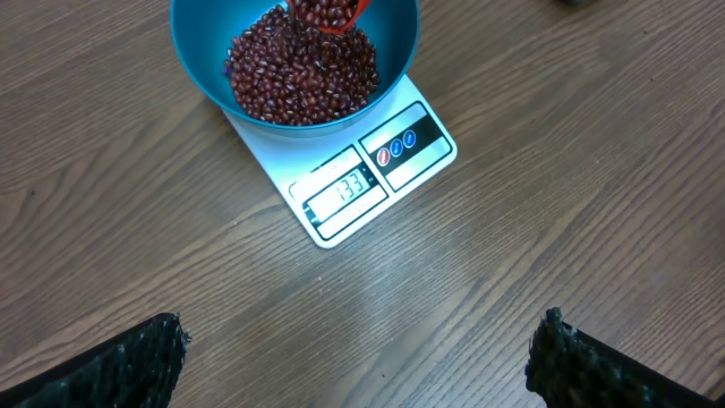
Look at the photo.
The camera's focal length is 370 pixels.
**From where this photo was taken, how far away is the scale seen at (x=374, y=180)?**
approx. 31.8 cm

**Depth estimate for the point at (x=706, y=110), please.**
approx. 37.3 cm

**The point at (x=216, y=241): more than 20 cm from the lens or not?**
yes

**I want to know how far the point at (x=222, y=241) is from the camera.**
approx. 31.7 cm

**Please report the distance between the lens and the point at (x=315, y=57).**
approx. 29.2 cm

**does the camera sit more than 10 cm from the point at (x=85, y=104)**
yes

